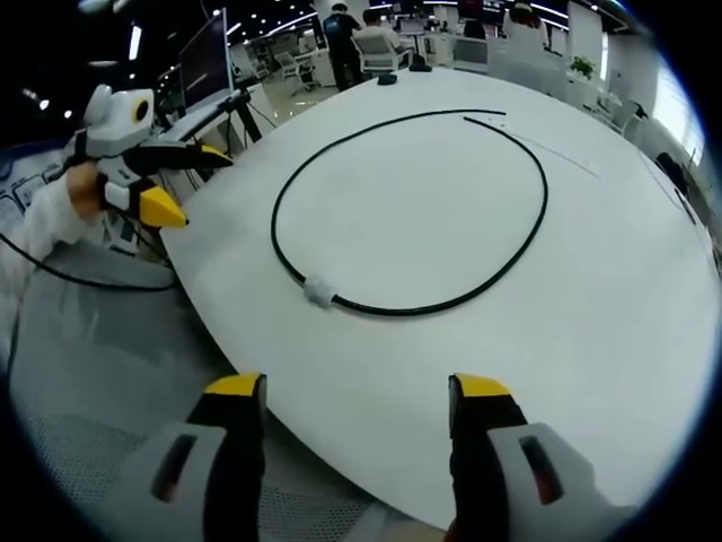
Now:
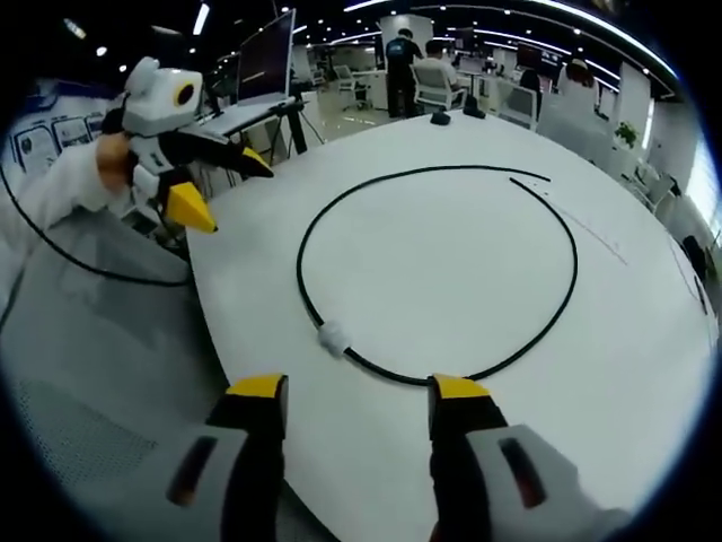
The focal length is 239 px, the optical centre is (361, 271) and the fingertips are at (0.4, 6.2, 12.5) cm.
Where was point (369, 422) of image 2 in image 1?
[370, 363]
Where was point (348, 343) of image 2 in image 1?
[334, 291]
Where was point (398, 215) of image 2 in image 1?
[361, 169]
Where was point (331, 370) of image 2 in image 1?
[322, 322]
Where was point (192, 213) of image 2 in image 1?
[163, 212]
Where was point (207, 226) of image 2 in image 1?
[178, 221]
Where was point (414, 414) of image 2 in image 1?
[411, 344]
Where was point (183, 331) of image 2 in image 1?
[180, 335]
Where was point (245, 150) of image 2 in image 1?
[203, 148]
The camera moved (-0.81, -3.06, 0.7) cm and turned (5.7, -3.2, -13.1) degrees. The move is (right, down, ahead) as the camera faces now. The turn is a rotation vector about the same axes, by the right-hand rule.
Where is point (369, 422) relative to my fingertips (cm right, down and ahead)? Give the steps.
Match in image 1: (370, 363)
Lens distortion: too large to triangulate
Depth by eye ≈ 17.2 cm
Right of the camera ≈ 0.7 cm
Down from the camera ≈ 12.7 cm
From the fingertips = (right, down, depth) - fingertips = (0.7, 12.7, 17.2) - (0.4, 6.2, 12.5) = (0.3, 6.5, 4.7) cm
Would closing now pinch that exact spot? no
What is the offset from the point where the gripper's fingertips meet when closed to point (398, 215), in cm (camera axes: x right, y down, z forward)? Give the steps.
Match in image 1: (361, 169)
Lens distortion: too large to triangulate
Depth by eye ≈ 33.8 cm
Right of the camera ≈ 5.4 cm
Down from the camera ≈ -8.3 cm
From the fingertips = (right, down, depth) - fingertips = (5.4, -8.3, 33.8) - (0.4, 6.2, 12.5) = (5.0, -14.5, 21.3) cm
Would closing now pinch that exact spot? no
